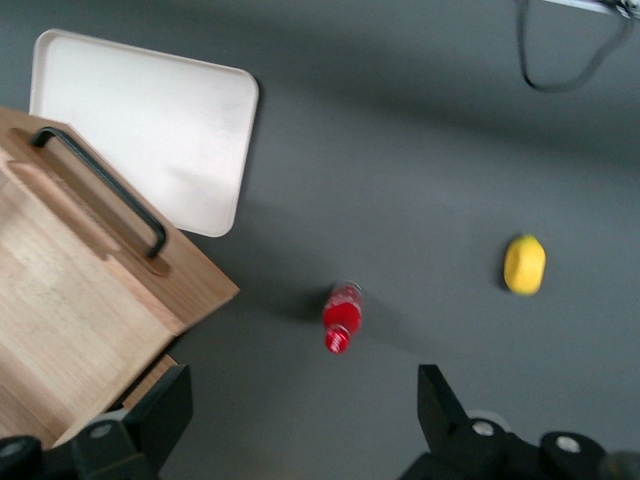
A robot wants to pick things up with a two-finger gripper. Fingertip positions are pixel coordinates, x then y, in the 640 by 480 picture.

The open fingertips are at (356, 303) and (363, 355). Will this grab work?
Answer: No

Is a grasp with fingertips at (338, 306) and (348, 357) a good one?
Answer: Yes

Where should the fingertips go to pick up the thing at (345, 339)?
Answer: [[311, 332], [366, 335]]

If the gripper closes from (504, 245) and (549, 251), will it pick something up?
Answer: Yes

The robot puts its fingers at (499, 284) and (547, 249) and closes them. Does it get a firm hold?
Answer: Yes

